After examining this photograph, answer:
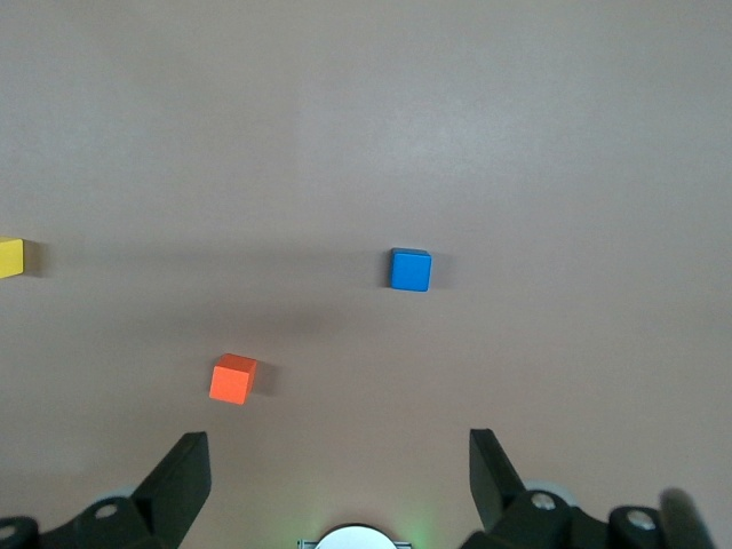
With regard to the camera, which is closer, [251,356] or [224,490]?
[251,356]

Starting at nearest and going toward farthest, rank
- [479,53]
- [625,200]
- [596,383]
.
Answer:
[479,53] < [625,200] < [596,383]

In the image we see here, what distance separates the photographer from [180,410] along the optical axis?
2.230ft

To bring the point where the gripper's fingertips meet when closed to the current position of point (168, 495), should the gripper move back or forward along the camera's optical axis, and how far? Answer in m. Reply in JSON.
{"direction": "back", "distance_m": 0.046}

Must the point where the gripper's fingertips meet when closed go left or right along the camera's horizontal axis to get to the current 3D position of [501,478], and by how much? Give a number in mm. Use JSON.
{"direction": "right", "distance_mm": 46}

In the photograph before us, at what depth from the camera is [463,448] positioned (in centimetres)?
69.4

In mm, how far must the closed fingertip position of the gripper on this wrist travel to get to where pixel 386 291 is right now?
482

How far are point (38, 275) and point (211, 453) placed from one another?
0.37m

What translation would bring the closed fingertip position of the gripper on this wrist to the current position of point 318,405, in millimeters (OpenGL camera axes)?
(-66, -138, -515)

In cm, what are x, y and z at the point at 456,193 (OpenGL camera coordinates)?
(12.2, 11.5, -61.6)

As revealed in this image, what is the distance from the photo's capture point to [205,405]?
678mm

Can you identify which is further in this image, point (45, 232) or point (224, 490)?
point (224, 490)

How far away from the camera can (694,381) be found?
0.67 m

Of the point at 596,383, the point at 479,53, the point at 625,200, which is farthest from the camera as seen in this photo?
the point at 596,383

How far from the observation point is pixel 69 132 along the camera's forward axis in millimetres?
594

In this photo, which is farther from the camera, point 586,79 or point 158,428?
point 158,428

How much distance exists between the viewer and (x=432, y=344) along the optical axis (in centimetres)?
66.0

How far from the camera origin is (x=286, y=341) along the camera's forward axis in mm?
658

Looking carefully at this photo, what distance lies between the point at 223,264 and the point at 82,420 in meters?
0.34

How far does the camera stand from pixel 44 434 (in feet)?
2.25

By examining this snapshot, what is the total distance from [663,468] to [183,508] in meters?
0.82

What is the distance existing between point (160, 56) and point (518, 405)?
2.328ft

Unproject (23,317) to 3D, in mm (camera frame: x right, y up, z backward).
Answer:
(-510, -61, -647)

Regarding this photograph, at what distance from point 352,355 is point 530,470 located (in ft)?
1.13

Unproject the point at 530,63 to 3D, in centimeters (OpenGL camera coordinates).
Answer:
(21.3, 28.2, -58.1)

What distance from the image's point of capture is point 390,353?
662mm

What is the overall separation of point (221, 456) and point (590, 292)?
619mm
